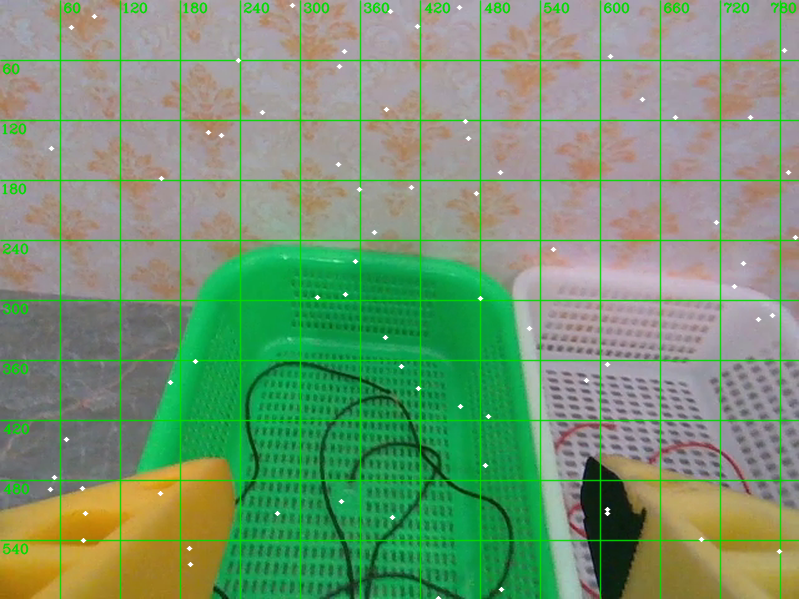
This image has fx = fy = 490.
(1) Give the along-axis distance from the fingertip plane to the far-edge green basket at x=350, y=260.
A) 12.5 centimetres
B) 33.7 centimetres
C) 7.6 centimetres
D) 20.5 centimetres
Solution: B) 33.7 centimetres
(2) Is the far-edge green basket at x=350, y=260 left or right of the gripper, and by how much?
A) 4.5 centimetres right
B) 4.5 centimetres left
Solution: B) 4.5 centimetres left
